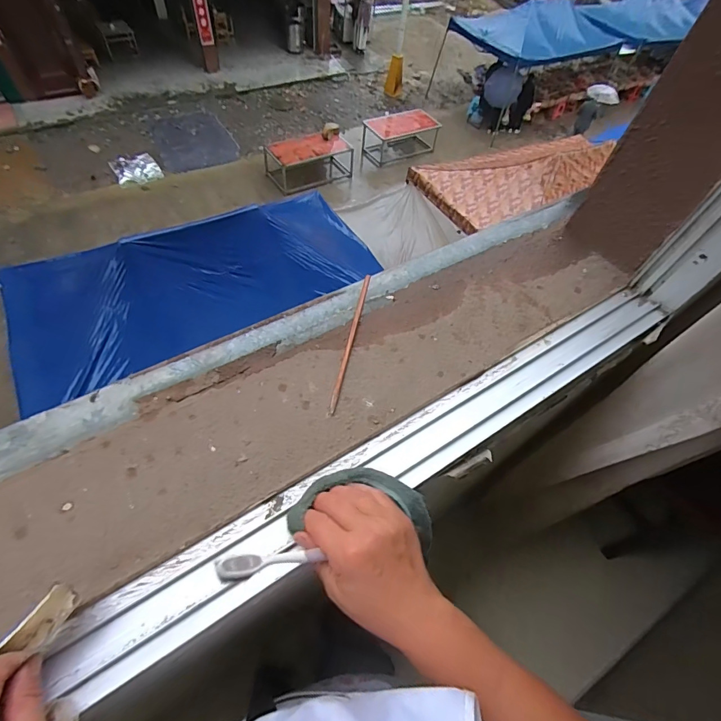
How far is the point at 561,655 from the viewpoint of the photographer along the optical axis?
1236mm

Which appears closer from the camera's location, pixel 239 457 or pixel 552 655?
pixel 239 457

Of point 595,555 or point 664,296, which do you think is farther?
point 595,555

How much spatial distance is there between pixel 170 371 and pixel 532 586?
4.206ft

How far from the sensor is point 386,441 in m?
0.426

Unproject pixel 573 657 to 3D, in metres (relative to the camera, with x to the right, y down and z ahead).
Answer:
(0.653, 0.911, 1.224)

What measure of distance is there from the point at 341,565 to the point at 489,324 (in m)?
0.361

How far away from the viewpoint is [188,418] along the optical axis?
42.5 centimetres

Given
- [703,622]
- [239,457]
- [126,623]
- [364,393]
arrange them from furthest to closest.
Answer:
1. [703,622]
2. [364,393]
3. [239,457]
4. [126,623]

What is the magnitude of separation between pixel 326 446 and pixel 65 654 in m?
0.260

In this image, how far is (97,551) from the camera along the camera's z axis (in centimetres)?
35.3

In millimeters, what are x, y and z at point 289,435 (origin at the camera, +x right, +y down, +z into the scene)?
(-75, 79, 420)

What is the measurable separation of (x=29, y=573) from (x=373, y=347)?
0.393 metres

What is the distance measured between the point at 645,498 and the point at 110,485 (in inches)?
52.12

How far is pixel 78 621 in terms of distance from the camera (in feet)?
1.038

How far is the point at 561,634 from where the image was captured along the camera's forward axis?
49.18 inches

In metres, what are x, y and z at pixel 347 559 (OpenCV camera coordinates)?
(-0.010, 0.154, 0.308)

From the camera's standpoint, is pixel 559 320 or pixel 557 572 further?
pixel 557 572

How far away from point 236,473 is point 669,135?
657 millimetres

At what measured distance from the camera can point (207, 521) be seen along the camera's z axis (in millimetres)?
369

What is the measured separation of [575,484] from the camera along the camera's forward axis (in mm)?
785

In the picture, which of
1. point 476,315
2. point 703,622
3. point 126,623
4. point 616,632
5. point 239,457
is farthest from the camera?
point 616,632

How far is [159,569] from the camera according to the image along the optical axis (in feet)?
1.134
